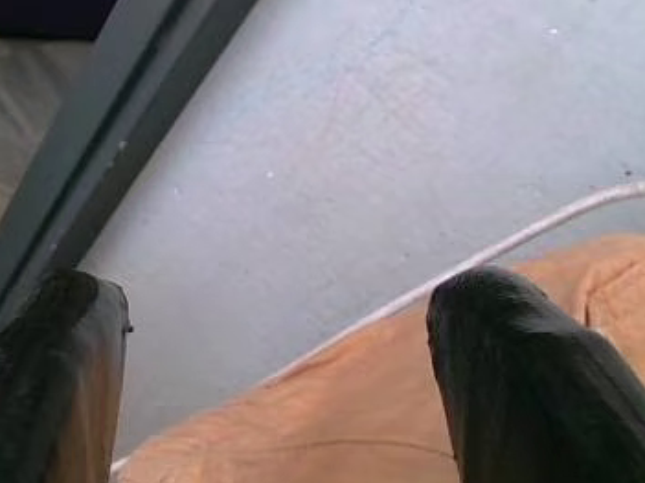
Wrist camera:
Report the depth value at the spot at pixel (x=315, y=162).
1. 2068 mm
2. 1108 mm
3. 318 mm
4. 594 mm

4.

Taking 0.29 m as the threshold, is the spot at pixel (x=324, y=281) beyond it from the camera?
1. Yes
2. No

1.

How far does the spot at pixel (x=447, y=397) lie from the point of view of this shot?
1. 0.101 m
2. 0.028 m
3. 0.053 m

1.

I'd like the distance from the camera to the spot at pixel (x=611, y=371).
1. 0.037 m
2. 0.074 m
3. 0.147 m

2.

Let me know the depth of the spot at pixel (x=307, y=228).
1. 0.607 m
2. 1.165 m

1.

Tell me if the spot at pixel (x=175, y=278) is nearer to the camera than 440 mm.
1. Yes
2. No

2.

